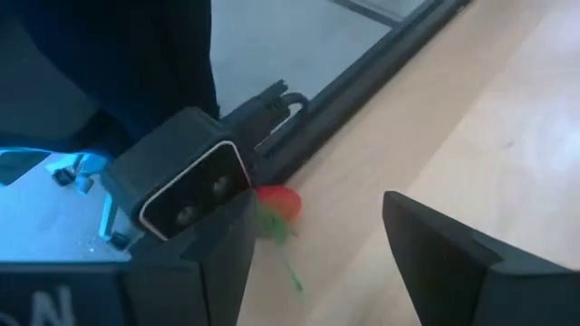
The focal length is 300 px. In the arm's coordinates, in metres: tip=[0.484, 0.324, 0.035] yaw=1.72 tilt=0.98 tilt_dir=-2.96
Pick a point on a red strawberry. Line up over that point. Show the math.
Red strawberry: at (278, 204)
Going straight down, the gripper lands at: (318, 246)
Gap right in the image: about -0.019 m
Gap up in the image: about 0.018 m
Image right, in the arm's axes = (cos(yaw), sin(yaw)) = (cos(1.72), sin(1.72)) = (-0.149, 0.989)
Image up, in the arm's axes = (-sin(yaw), cos(yaw)) = (-0.989, -0.149)
Move = gap right * image right + gap up * image up = -0.019 * (-0.149, 0.989) + 0.018 * (-0.989, -0.149) = (-0.015, -0.021) m
New position = tip + move = (0.484, 0.324) + (-0.015, -0.021) = (0.469, 0.303) m
Distance to move = sqrt((-0.015)^2 + (-0.021)^2) = 0.026 m
Lined up before moving (within 0.02 m)? 0.026 >= 0.02, so no
